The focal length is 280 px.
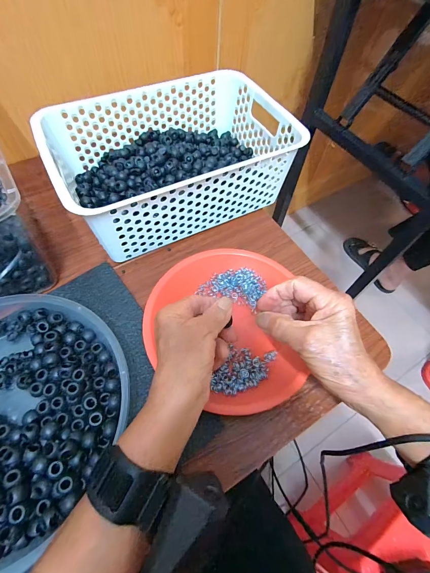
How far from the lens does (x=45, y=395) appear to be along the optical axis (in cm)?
28.3

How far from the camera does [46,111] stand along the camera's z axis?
36.2 cm

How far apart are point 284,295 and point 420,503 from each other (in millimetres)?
173

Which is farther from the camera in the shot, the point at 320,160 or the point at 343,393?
the point at 320,160

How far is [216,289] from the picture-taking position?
364 millimetres

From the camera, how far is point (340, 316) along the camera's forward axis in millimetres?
232

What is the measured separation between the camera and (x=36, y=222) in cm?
41.9

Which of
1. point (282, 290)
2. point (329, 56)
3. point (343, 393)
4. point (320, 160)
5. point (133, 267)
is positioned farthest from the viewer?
point (320, 160)

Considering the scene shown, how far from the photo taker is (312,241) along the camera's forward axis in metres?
1.119

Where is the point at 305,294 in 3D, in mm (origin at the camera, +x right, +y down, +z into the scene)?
(80, 7, 253)

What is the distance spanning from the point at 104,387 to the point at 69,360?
47 mm

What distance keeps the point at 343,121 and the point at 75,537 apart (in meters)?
0.766

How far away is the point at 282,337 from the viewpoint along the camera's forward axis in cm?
24.8

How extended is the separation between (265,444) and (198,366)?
0.144 m

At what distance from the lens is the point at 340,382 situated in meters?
0.224

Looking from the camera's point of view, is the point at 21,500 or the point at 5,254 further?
the point at 5,254

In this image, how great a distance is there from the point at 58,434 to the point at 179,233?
10.42 inches

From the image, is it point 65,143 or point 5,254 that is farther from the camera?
point 65,143

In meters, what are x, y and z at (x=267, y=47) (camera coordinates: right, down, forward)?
(0.105, -0.478, 0.568)

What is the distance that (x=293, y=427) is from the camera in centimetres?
30.6

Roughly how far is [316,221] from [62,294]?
1092mm

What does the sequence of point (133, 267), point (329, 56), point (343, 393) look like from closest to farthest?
1. point (343, 393)
2. point (133, 267)
3. point (329, 56)

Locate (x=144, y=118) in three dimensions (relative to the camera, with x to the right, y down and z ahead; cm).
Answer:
(-10.6, -25.5, 43.0)
